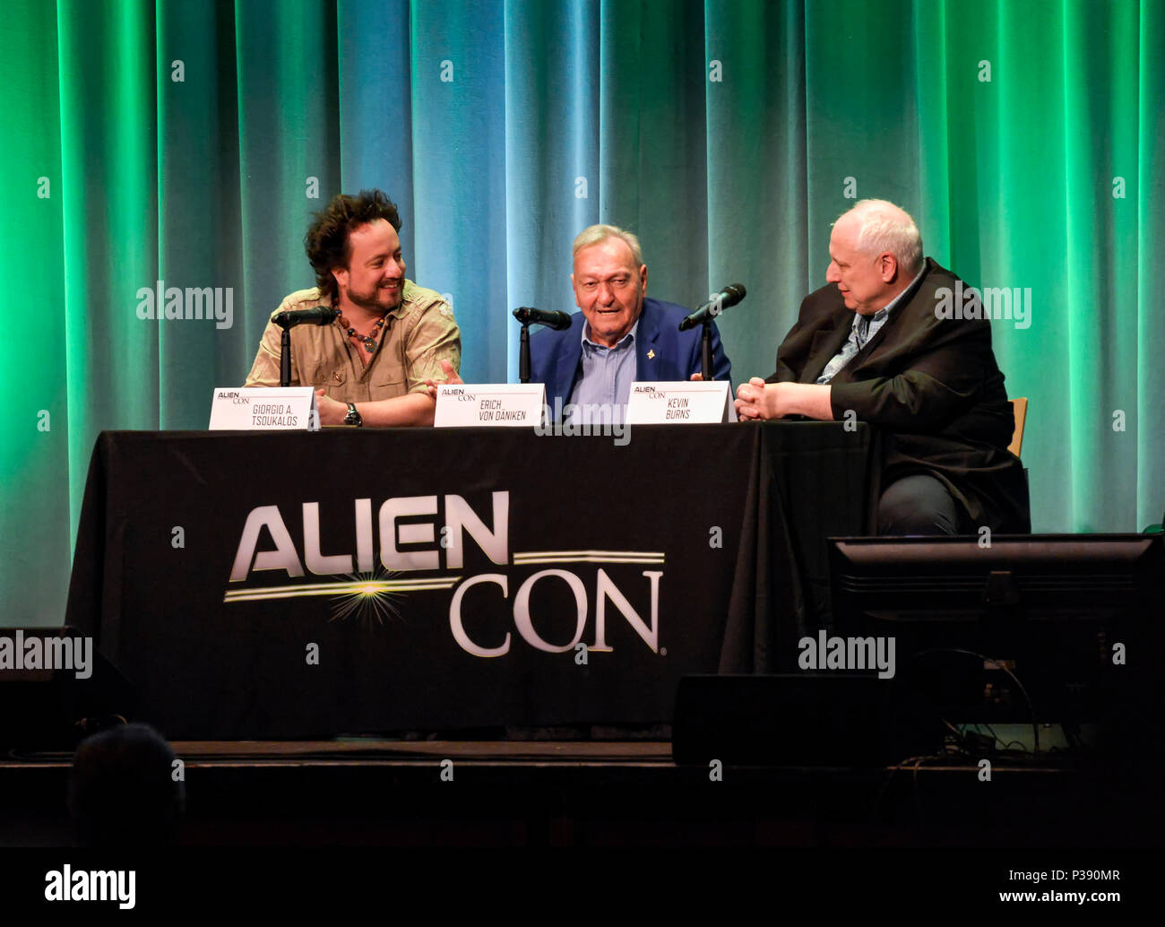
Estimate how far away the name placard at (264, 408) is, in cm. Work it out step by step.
Endpoints: (210, 408), (317, 408)
True size ≈ 23.6 cm
Size in pixels = 317 - 210 = 107 px
Focal length ≈ 2590 px
Depth = focal length × true size / size in pixels = 2590 × 23.6 / 107 = 571.3 cm
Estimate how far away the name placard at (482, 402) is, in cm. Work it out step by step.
Endpoints: (435, 404), (544, 404)
True size ≈ 24.7 cm
Size in pixels = 544 - 435 = 109 px
Depth = focal length × true size / size in pixels = 2590 × 24.7 / 109 = 586.9 cm
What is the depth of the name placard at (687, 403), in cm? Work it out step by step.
Endpoints: (627, 403), (733, 401)
True size ≈ 23.4 cm
Size in pixels = √((733 - 627)² + (403 - 401)²) = 106 px
Depth = focal length × true size / size in pixels = 2590 × 23.4 / 106 = 571.8 cm
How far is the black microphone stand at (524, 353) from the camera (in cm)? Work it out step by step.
Endpoints: (525, 324), (524, 383)
True size ≈ 15.2 cm
Size in pixels = √((525 - 524)² + (383 - 324)²) = 59 px
Depth = focal length × true size / size in pixels = 2590 × 15.2 / 59 = 667.3 cm
